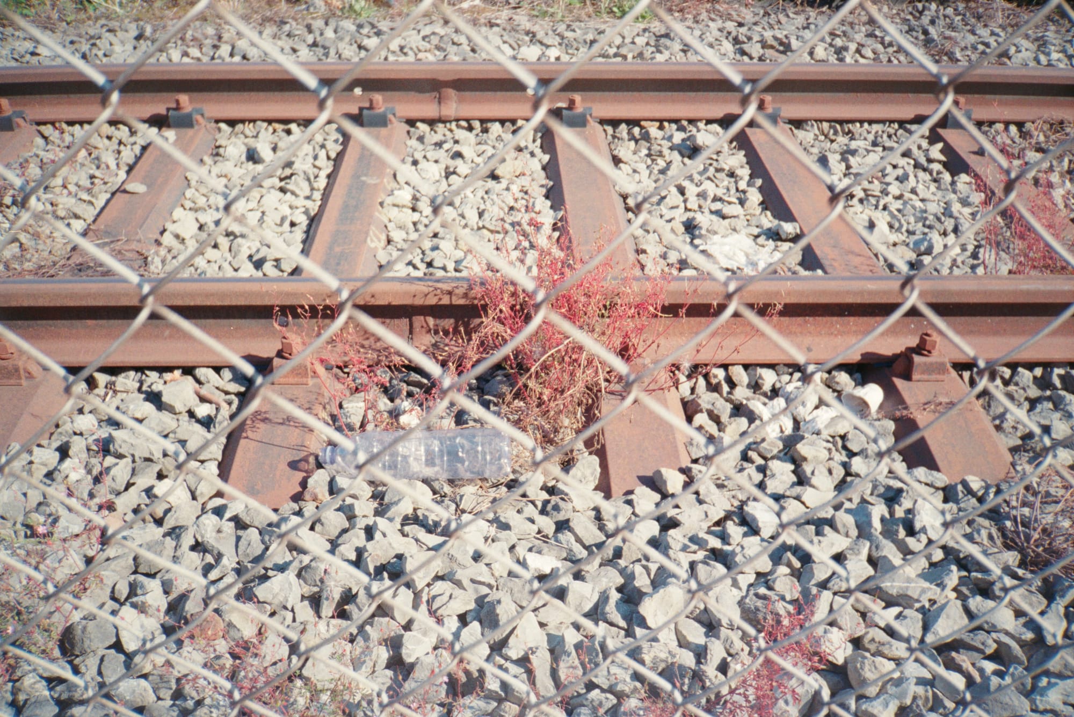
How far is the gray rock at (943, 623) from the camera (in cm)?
212.3
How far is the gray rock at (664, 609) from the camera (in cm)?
216.0
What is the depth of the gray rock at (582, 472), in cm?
272.1
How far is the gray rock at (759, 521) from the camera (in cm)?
251.2
